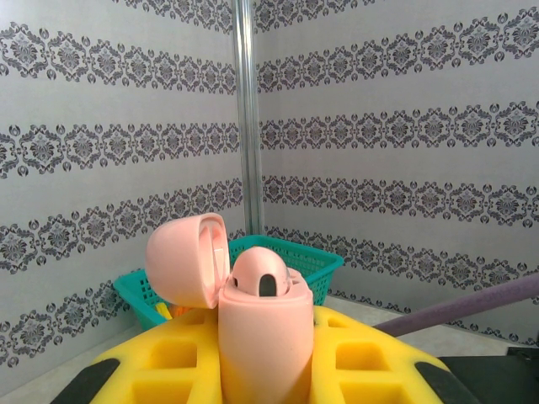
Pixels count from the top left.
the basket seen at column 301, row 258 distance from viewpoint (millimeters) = 685
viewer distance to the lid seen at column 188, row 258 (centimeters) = 6.6
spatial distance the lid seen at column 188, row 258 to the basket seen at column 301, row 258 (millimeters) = 634
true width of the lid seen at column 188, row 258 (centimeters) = 1.9
